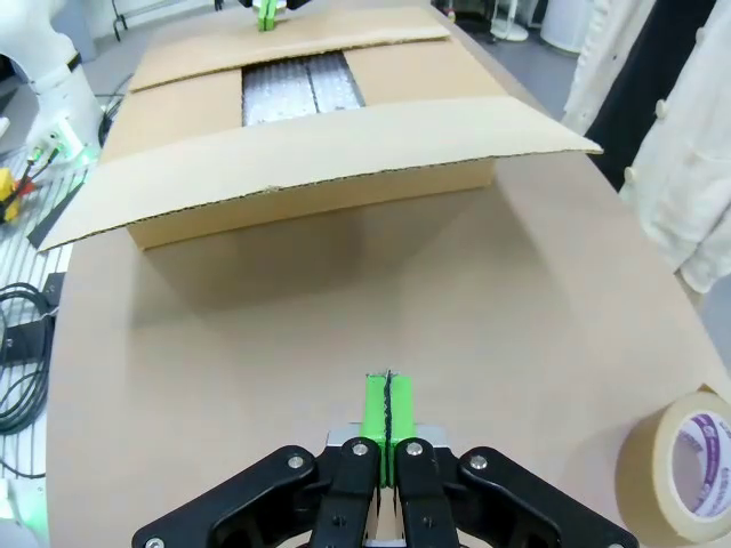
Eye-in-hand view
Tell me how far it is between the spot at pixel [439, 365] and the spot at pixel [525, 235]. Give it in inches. about 6 inches
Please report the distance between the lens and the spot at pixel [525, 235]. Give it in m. about 0.36 metres
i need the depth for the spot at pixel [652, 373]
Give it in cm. about 28 centimetres
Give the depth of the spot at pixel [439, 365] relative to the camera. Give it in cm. about 29 centimetres
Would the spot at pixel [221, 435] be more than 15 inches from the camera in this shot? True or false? false
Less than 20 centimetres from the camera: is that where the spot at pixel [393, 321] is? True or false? false
